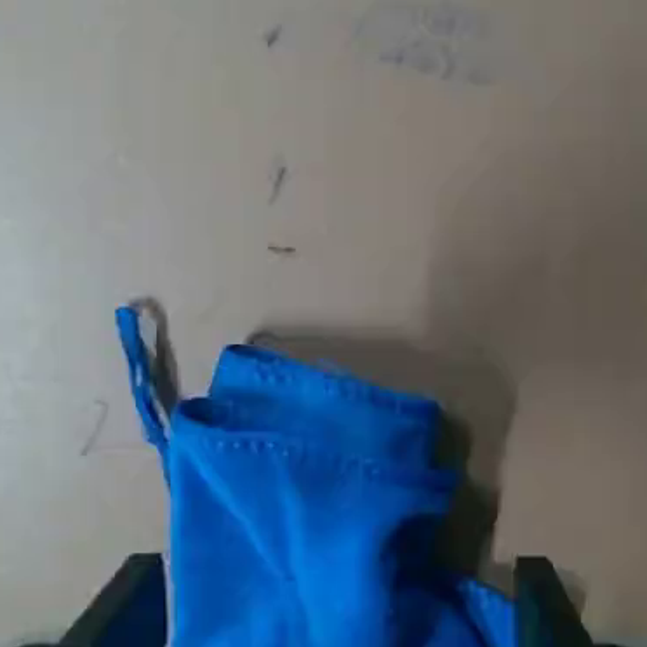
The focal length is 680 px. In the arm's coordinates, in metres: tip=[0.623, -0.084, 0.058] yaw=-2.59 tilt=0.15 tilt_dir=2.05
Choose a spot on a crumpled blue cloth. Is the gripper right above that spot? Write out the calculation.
Crumpled blue cloth: pixel (327, 538)
Going straight down, the gripper lands at: (349, 524)
Offset right in the picture ≈ -0.006 m
Offset up in the picture ≈ -0.006 m
Picture right, in the arm's axes = (cos(yaw), sin(yaw)) = (cos(-2.59), sin(-2.59)) = (-0.852, -0.524)
Picture up, in the arm's axes = (-sin(yaw), cos(yaw)) = (0.524, -0.852)
Move = offset right × picture right + offset up × picture up = -0.006 × (-0.852, -0.524) + (-0.006) × (0.524, -0.852) = (0.002, 0.008) m
Target = tip + move = (0.623, -0.084) + (0.002, 0.008) = (0.625, -0.076) m
Length of the move = √(0.002² + 0.008²) = 0.008 m
Lined up (within 0.02 m)? 0.008 < 0.02, so yes
